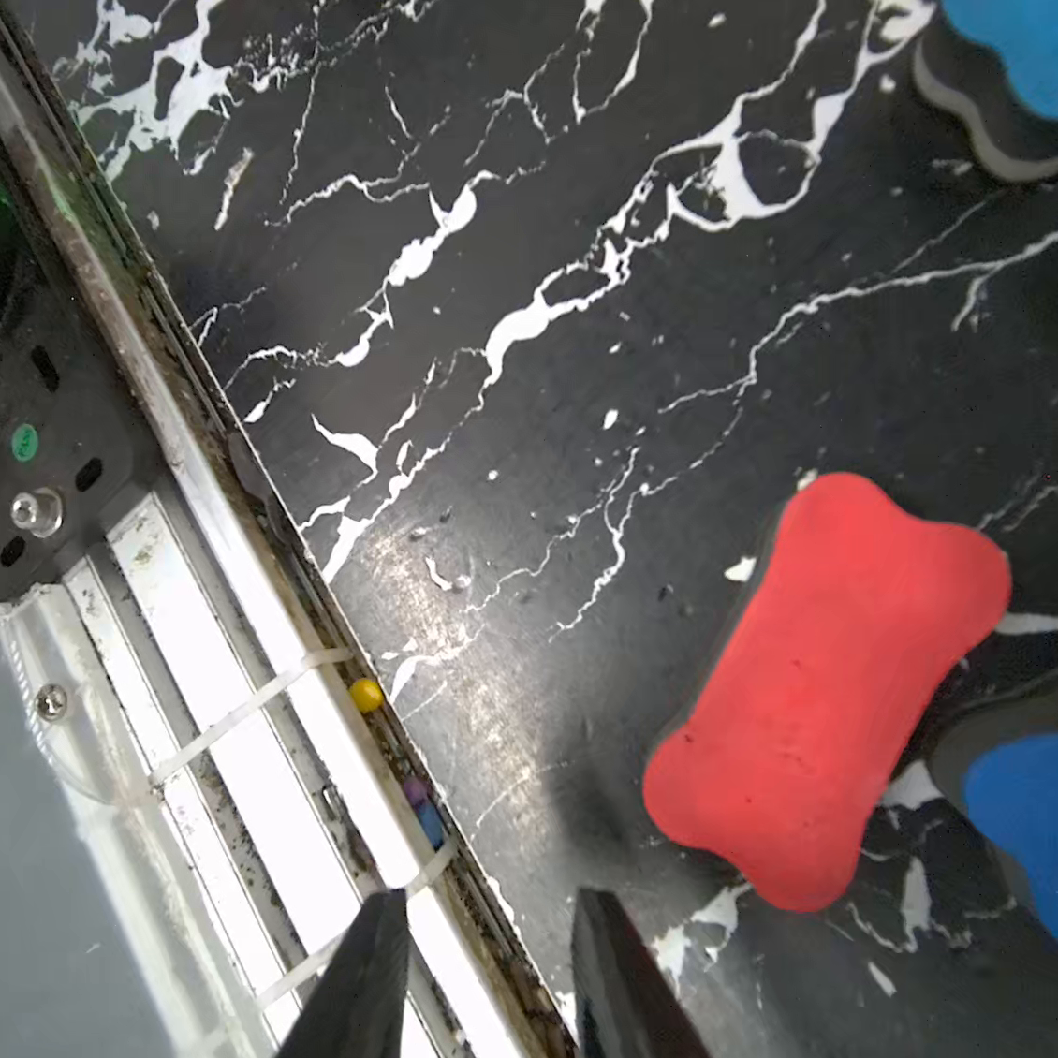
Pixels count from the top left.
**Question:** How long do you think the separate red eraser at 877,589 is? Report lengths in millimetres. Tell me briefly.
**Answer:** Maybe 65 mm.

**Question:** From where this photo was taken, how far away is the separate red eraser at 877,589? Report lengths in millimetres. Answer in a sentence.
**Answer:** I'd estimate 110 mm.

